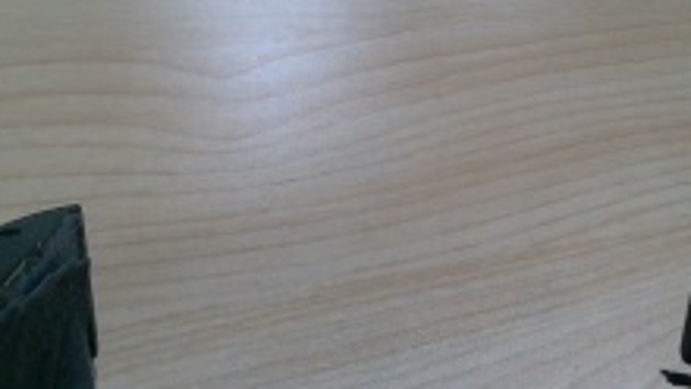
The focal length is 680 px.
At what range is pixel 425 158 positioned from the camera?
0.175 meters

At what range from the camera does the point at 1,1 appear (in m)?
0.193

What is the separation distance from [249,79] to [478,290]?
84 mm

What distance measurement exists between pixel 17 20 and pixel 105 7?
0.024m

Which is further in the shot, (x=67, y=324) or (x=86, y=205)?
(x=86, y=205)

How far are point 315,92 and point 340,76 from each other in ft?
0.034

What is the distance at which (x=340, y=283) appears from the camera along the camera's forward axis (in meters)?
0.144

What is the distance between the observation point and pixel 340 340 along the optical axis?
5.28 inches

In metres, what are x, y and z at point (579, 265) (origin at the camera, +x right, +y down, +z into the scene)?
(0.054, 0.016, 0.158)

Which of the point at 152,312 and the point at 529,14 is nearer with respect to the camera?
the point at 152,312

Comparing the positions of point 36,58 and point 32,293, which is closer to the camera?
point 32,293

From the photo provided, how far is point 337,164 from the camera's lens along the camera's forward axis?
0.169 metres

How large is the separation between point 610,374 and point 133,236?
0.338 ft

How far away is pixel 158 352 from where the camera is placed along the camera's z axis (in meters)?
0.126

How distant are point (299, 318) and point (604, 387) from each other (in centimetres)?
6.3

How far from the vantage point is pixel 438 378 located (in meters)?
0.132

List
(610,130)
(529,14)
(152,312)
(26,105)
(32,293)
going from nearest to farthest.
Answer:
(32,293), (152,312), (26,105), (610,130), (529,14)

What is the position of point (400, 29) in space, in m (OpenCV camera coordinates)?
(0.017, -0.051, 0.214)

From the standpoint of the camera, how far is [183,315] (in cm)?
13.2

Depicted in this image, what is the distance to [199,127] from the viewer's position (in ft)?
0.557

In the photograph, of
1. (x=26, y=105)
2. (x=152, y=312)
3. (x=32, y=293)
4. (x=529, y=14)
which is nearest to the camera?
(x=32, y=293)

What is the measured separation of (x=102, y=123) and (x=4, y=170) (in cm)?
2.6

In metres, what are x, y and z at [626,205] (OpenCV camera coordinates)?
(0.071, 0.003, 0.175)
